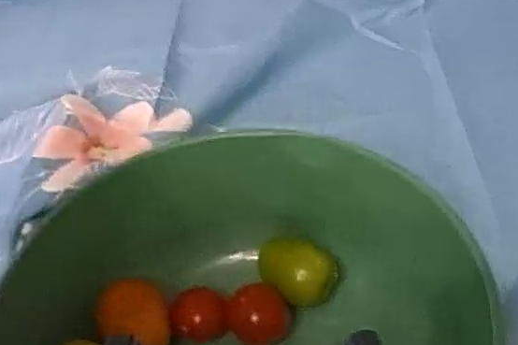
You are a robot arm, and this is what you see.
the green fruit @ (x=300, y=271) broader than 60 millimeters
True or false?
false

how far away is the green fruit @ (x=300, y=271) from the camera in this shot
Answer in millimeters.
276

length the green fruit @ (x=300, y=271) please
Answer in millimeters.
42

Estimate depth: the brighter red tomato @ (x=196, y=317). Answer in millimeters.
271

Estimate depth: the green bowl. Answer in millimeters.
290

